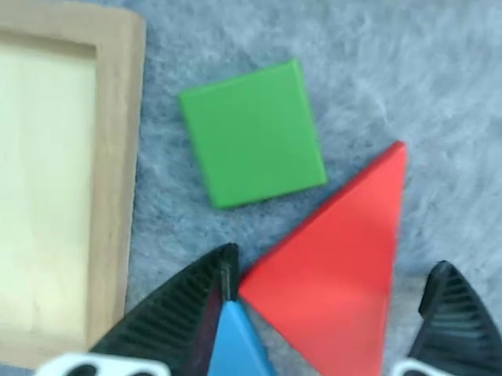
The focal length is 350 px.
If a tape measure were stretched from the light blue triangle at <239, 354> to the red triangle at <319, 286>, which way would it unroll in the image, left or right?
Right
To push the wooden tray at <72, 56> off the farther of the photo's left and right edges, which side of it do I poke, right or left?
Left
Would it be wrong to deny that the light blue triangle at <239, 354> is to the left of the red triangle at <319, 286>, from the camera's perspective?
Yes
